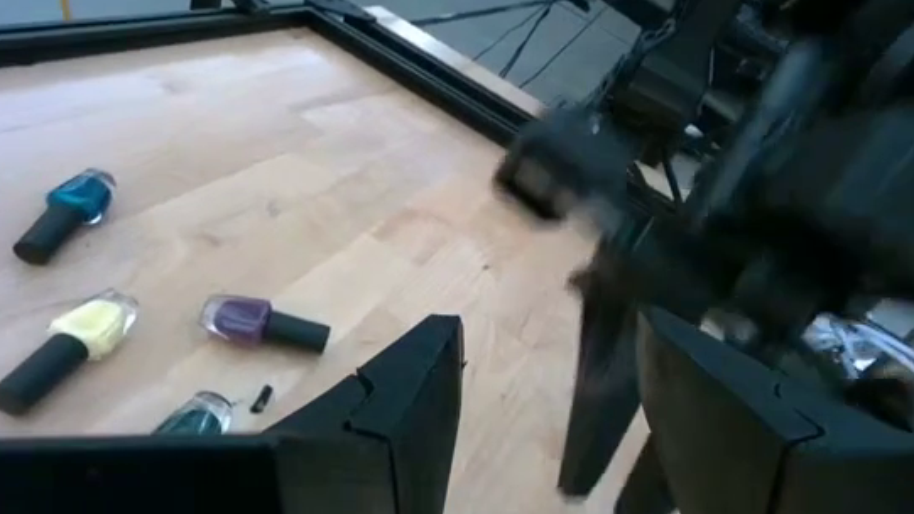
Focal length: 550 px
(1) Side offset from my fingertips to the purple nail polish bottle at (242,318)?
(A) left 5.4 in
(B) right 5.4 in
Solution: (A) left 5.4 in
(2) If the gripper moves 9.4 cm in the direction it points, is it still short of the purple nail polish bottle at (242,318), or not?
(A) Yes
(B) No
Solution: (A) Yes
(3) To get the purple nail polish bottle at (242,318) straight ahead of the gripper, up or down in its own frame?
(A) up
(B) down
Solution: (B) down
